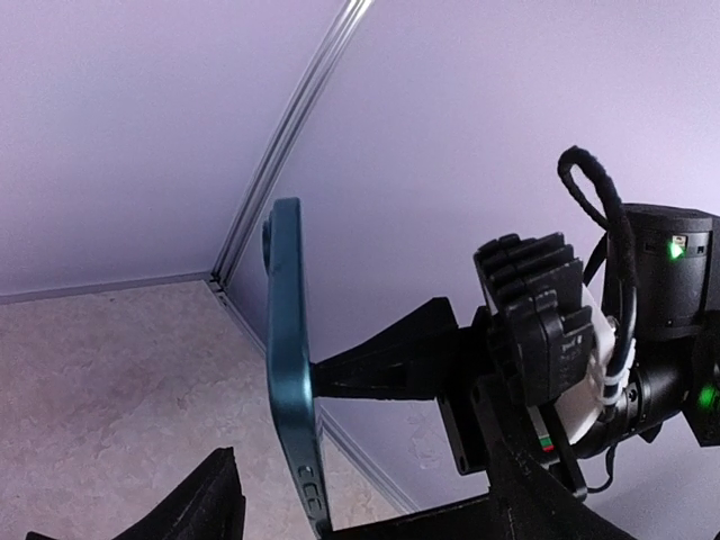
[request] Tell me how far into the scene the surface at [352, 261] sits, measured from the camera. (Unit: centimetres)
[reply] 62.8 centimetres
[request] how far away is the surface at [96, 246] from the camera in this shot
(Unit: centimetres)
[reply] 53.2 centimetres
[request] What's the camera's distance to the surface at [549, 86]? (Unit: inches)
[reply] 17.1 inches
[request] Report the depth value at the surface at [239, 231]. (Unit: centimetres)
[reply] 74.3 centimetres
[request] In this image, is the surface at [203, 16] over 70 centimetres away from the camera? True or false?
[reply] false
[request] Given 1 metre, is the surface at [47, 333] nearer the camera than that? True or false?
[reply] true
